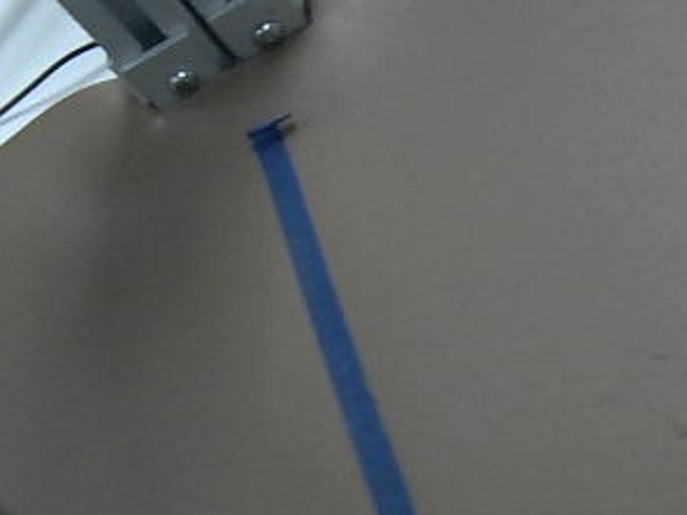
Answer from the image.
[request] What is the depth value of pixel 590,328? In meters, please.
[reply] 0.273 m
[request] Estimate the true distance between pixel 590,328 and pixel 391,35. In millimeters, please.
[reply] 131 mm
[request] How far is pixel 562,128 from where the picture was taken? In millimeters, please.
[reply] 308 mm
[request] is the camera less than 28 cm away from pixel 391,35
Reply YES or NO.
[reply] NO
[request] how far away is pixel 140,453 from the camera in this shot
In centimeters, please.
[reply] 31.7 cm
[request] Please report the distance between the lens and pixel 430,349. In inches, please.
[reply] 11.4 in
